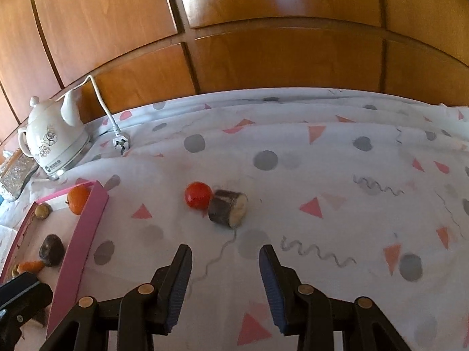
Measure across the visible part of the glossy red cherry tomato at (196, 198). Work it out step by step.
Actual size ≈ 2.8 cm
Edges: (193, 208), (202, 182)
Size in pixels = sqrt((202 - 193)^2 + (208 - 182)^2) = 28 px
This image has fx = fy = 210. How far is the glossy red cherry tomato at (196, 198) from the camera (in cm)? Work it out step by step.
Distance = focal length * actual size / size in pixels = 210 * 2.8 / 28 = 21.0 cm
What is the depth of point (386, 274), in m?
0.125
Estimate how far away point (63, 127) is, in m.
0.322
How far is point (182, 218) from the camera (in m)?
0.209
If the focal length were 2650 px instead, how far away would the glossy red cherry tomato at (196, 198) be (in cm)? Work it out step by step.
Distance = focal length * actual size / size in pixels = 2650 * 2.8 / 28 = 265.0 cm
